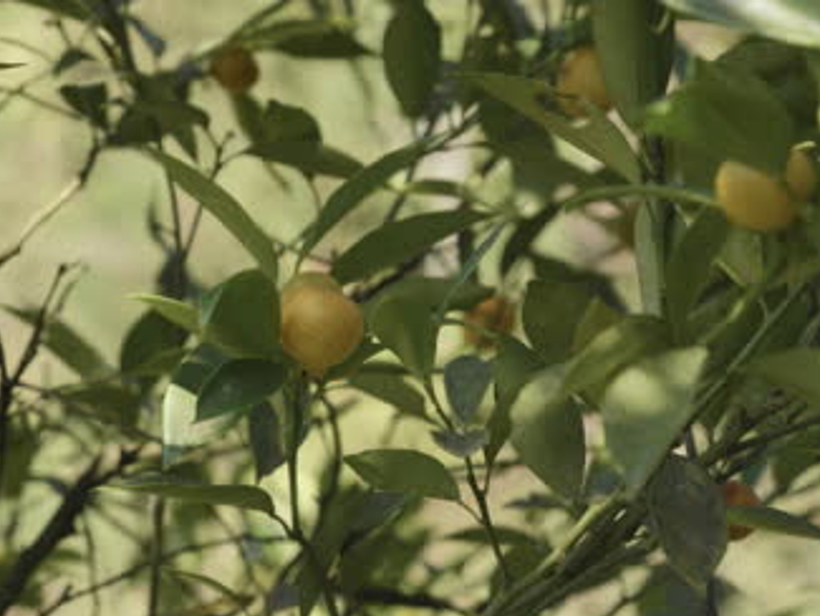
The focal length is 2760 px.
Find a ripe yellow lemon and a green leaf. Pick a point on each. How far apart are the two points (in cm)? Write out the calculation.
Ripe yellow lemon: pixel (319, 321), depth ≈ 103.5 cm
Green leaf: pixel (558, 124), depth ≈ 101.8 cm
Difference in the image plane ≈ 11.4 cm
Depth difference = 103.5 − 101.8 = 1.7 cm
Total distance = √(difference in the image plane² + depth difference²) = √(11.4² + 1.7²) = 11.5 cm
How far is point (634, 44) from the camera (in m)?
1.031
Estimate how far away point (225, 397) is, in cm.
102.1
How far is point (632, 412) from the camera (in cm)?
90.0
